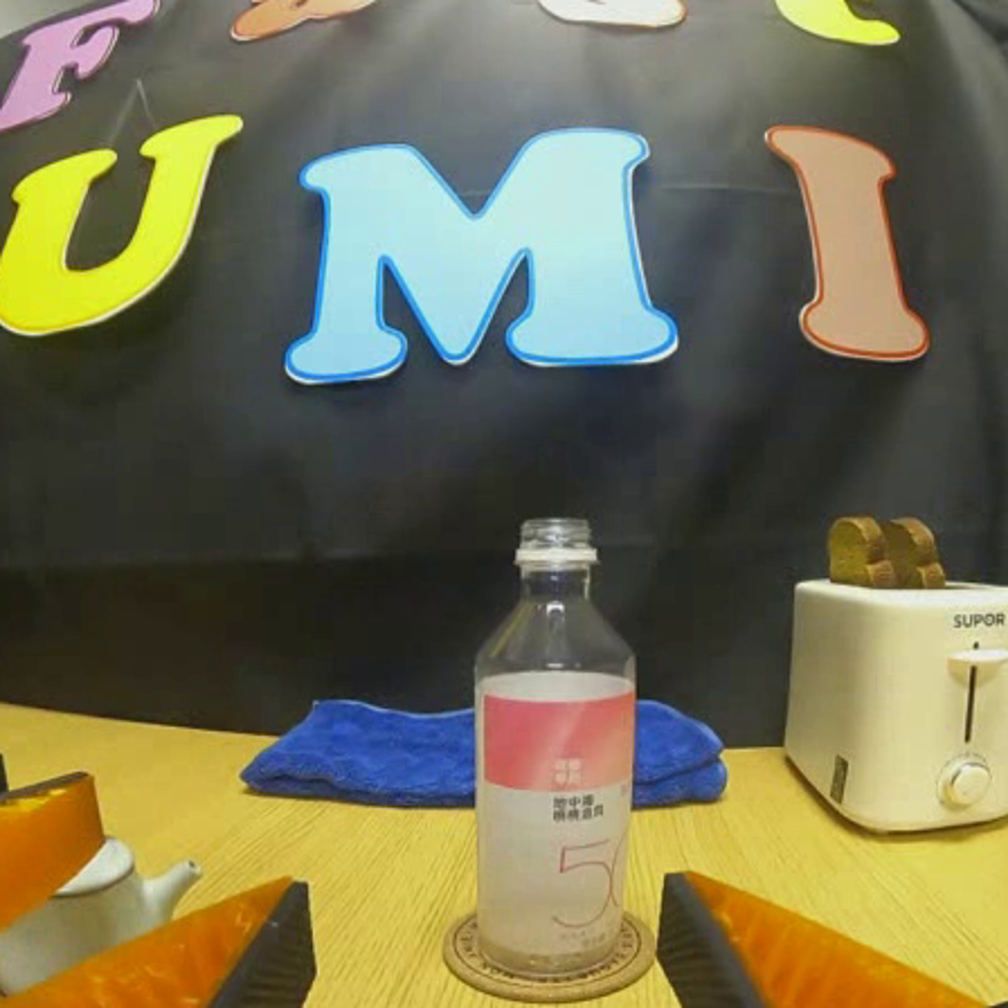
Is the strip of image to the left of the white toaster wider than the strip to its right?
yes

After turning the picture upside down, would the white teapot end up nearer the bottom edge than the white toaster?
no

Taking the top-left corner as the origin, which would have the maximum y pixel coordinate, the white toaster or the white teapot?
the white teapot

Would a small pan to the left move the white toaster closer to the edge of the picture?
yes

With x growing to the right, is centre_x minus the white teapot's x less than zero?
no

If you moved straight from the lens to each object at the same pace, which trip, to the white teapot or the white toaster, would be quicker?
the white teapot

